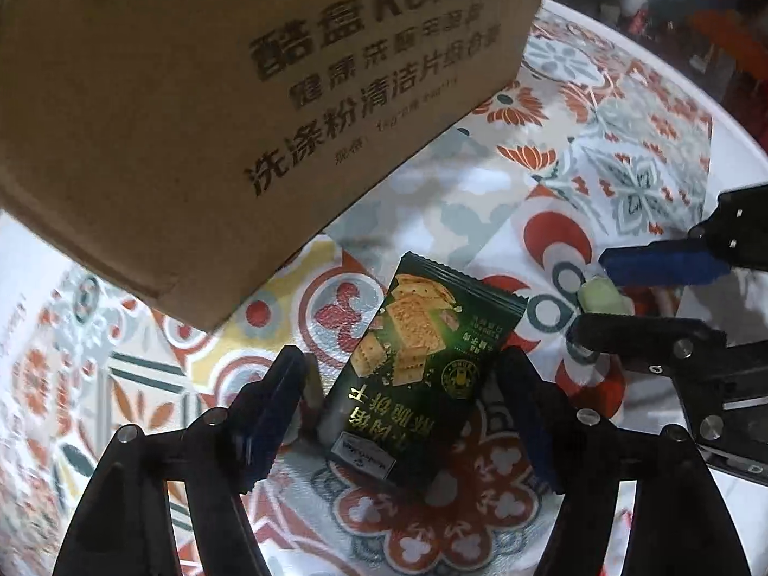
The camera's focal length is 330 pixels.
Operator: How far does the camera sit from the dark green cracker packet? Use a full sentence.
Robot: From the viewpoint of this photo, the dark green cracker packet is 11.1 cm away.
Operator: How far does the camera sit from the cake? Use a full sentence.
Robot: From the viewpoint of this photo, the cake is 11.6 cm away.
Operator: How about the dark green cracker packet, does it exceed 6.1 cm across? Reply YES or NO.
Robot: NO
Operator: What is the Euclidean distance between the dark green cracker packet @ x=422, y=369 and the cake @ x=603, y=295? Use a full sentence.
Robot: Taking depth into account, the dark green cracker packet and the cake are 7.8 cm apart.
